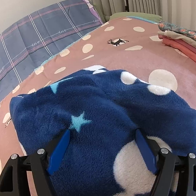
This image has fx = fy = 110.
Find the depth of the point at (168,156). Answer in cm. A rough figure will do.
approx. 6cm

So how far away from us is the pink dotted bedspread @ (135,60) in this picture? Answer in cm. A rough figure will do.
approx. 27cm

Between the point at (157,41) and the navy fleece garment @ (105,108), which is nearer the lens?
the navy fleece garment @ (105,108)

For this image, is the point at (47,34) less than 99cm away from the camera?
yes

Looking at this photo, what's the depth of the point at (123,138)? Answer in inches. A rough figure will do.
approx. 4in

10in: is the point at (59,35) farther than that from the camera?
yes

